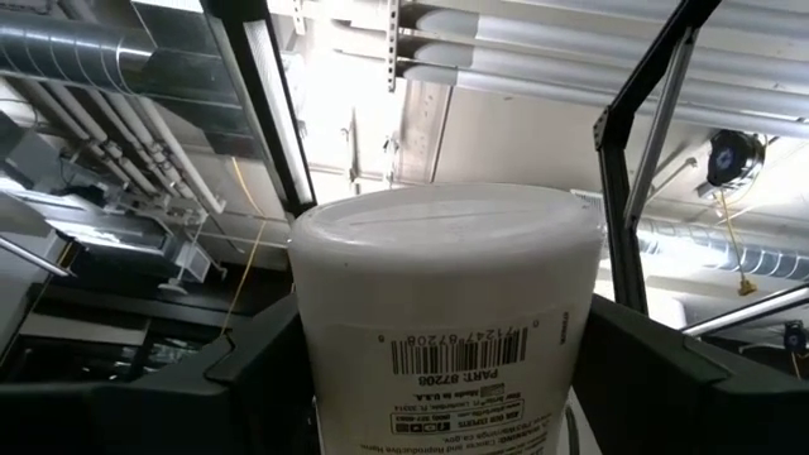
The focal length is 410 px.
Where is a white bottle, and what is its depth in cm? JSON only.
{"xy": [445, 271], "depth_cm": 6.5}
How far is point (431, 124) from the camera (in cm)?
242.6
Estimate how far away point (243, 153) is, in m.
2.51
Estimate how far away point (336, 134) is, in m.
2.56
